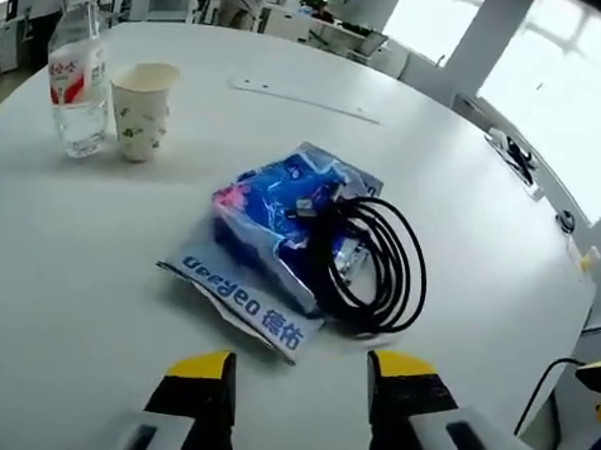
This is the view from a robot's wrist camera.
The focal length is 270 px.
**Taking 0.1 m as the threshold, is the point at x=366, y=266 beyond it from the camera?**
Yes.

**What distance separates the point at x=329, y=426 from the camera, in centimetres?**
Approximately 13.6 cm.

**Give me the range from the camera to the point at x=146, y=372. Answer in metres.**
The point at x=146, y=372 sits about 0.121 m away.

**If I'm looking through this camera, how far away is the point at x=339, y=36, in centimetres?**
Looks like 276.4 cm.

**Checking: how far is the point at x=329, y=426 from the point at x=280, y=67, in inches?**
Estimated: 24.9 in.

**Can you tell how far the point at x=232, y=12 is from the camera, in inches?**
Depth: 75.4 in.

